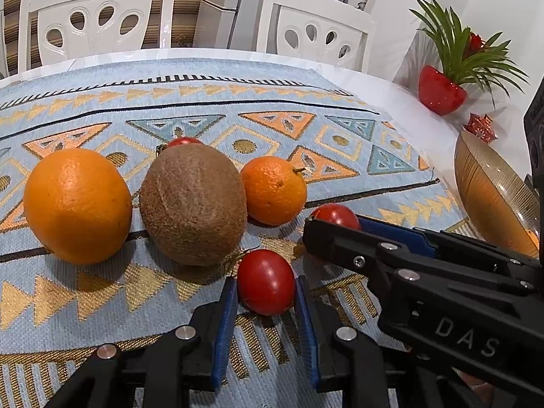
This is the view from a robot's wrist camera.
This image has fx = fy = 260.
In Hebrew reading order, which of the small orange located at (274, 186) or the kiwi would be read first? the small orange
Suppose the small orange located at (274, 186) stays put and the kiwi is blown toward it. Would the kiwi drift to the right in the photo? yes
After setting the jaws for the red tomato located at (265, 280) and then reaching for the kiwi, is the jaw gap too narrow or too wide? too narrow
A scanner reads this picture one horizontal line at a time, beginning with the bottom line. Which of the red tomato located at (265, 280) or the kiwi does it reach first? the red tomato
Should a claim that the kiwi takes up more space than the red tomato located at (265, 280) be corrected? no
